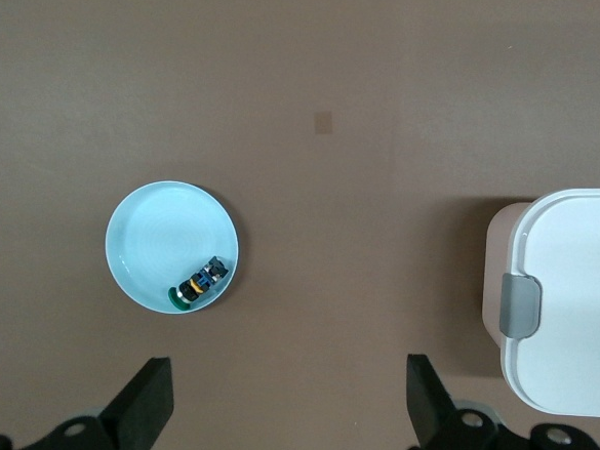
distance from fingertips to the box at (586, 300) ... 37.0 centimeters
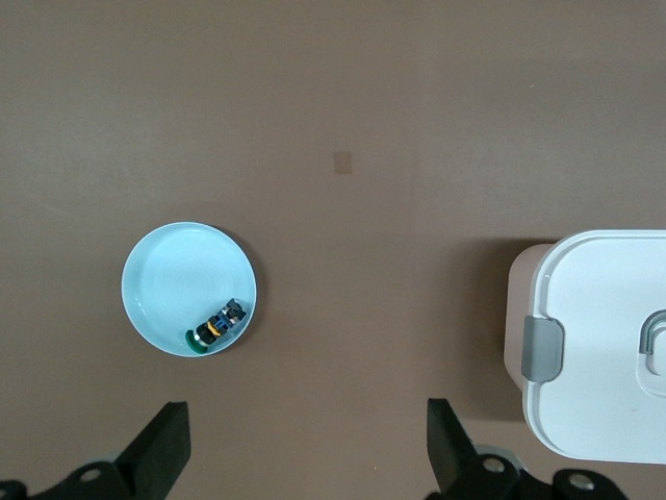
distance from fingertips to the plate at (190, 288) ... 44.1 centimeters
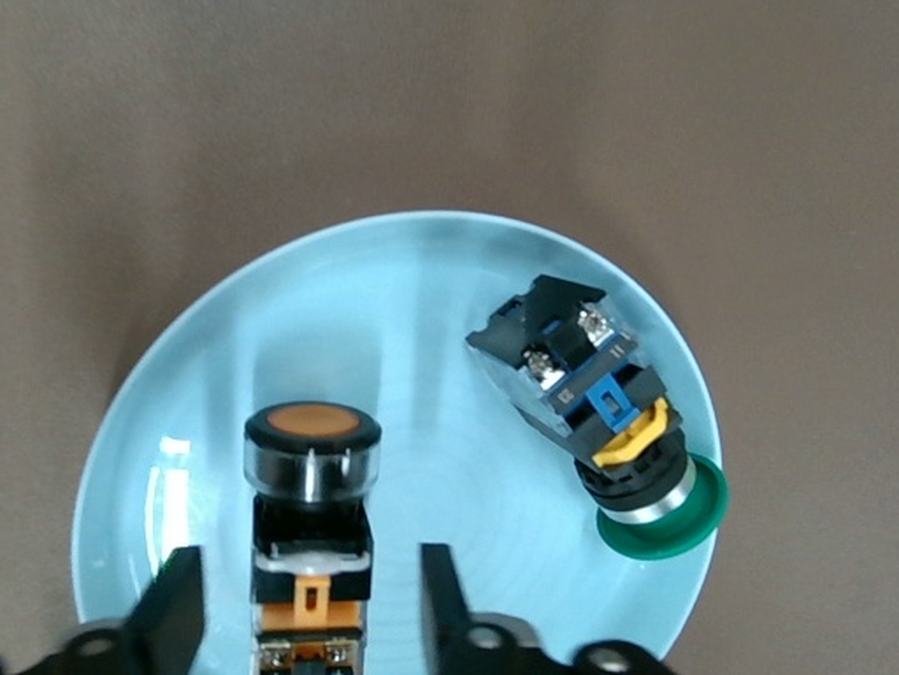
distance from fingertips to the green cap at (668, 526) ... 9.9 centimeters
